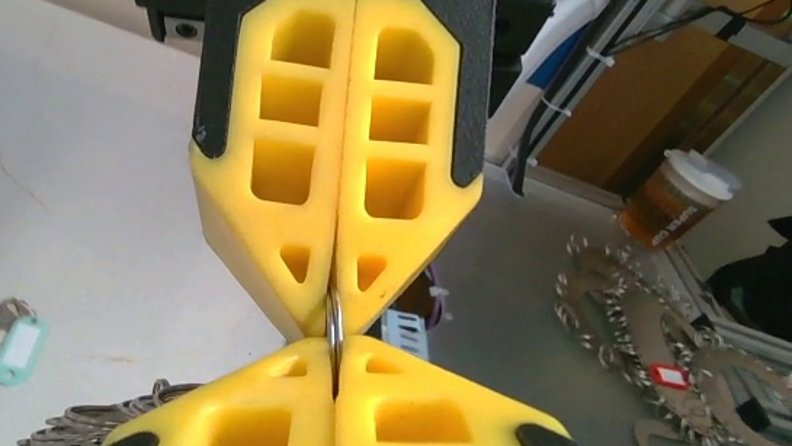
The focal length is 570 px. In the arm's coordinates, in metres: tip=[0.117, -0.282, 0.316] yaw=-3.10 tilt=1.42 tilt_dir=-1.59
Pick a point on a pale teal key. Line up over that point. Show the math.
Pale teal key: at (15, 342)
Going straight down, the gripper lands at: (337, 367)
Gap right in the picture ≈ -0.114 m
Gap up in the picture ≈ 0.180 m
Picture right, in the arm's axes = (cos(yaw), sin(yaw)) = (cos(-3.10), sin(-3.10)) = (-0.999, -0.042)
Picture up, in the arm's axes = (-sin(yaw), cos(yaw)) = (0.042, -0.999)
Move = gap right × picture right + gap up × picture up = -0.114 × (-0.999, -0.042) + 0.180 × (0.042, -0.999) = (0.121, -0.175) m
Target = tip + move = (0.117, -0.282) + (0.121, -0.175) = (0.238, -0.457) m
Distance to move = √(0.121² + (-0.175)²) = 0.213 m
Lined up before the move (within 0.02 m)? 0.213 ≥ 0.02, so no
